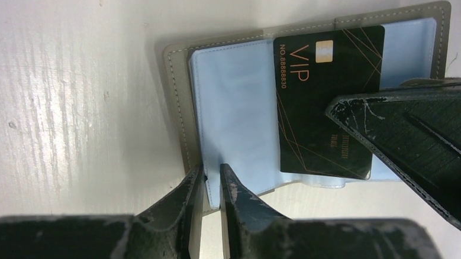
the dark credit card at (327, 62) horizontal side vs hand	right
the dark credit card approach depth from the gripper tips (cm)	4
axial distance tip to the wallet (cm)	4
